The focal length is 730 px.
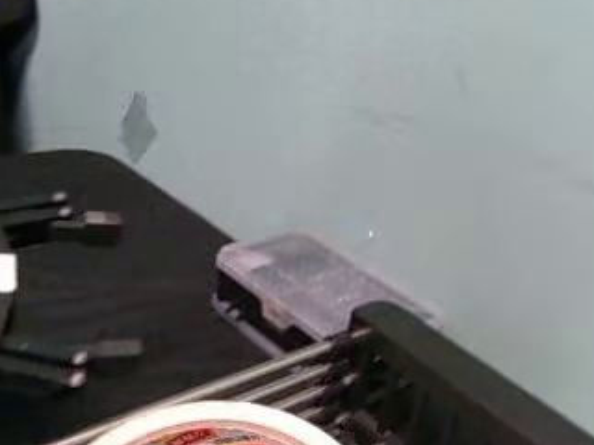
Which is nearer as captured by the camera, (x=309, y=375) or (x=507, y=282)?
(x=309, y=375)

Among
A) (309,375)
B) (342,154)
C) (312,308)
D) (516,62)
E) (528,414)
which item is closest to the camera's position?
(528,414)

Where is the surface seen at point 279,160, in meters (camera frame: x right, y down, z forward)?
(-0.014, -0.051, 0.626)

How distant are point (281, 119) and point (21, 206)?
28.8cm

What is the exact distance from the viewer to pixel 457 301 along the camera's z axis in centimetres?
49.9

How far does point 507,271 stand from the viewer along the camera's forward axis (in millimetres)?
461

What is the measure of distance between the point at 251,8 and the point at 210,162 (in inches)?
6.03

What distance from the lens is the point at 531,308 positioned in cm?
45.1

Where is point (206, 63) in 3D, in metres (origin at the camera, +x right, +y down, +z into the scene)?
(-0.079, -0.140, 0.681)

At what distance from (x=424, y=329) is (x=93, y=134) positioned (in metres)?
0.592

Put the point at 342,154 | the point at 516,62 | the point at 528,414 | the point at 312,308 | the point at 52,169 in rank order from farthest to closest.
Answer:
1. the point at 52,169
2. the point at 342,154
3. the point at 312,308
4. the point at 516,62
5. the point at 528,414

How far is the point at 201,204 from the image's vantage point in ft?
2.406

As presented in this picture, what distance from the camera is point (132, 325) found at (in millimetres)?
539

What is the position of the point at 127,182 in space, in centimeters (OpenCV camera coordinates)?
(-17.4, -3.9, 78.2)

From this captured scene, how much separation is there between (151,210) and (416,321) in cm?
37.8

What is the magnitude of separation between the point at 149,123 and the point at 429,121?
37.6 centimetres

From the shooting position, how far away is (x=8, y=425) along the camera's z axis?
0.431m

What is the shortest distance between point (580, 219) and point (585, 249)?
0.058 feet

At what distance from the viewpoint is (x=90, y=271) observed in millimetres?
604

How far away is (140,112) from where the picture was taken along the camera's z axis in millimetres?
792

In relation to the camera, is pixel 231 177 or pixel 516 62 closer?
pixel 516 62

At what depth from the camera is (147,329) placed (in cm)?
53.5

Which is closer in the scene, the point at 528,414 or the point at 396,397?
the point at 528,414
